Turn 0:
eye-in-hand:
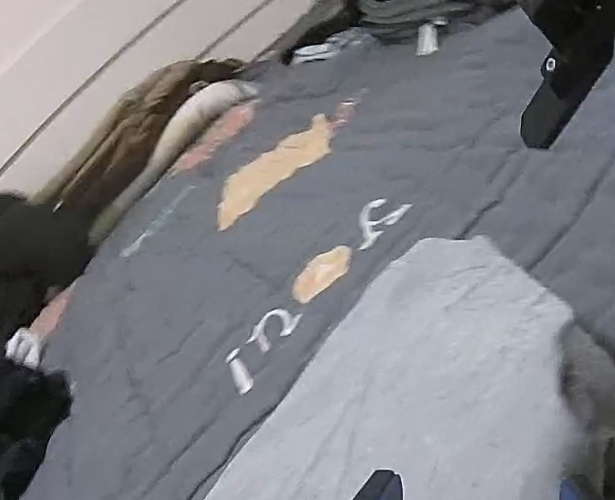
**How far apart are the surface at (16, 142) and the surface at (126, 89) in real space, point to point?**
0.33 meters

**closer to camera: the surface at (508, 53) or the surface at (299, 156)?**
the surface at (508, 53)

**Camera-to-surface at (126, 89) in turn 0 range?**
1.75 meters

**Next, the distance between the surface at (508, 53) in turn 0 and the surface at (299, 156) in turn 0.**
0.32 meters

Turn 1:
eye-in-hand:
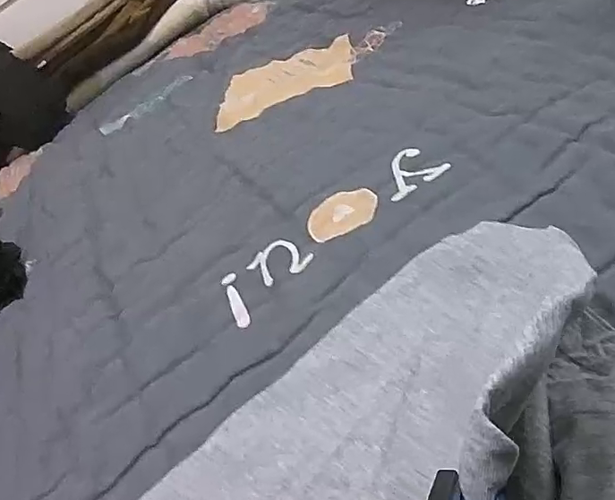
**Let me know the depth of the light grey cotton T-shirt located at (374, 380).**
0.32 meters

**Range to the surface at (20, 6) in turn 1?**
1.52 meters

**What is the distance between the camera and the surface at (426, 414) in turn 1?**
0.28 meters

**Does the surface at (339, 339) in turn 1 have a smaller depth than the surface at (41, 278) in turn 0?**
yes

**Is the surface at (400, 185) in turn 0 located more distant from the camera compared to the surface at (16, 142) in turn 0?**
no

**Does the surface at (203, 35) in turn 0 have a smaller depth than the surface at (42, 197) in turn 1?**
no

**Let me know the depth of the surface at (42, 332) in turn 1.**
0.61 meters

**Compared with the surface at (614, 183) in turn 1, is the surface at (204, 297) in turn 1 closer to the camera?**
no

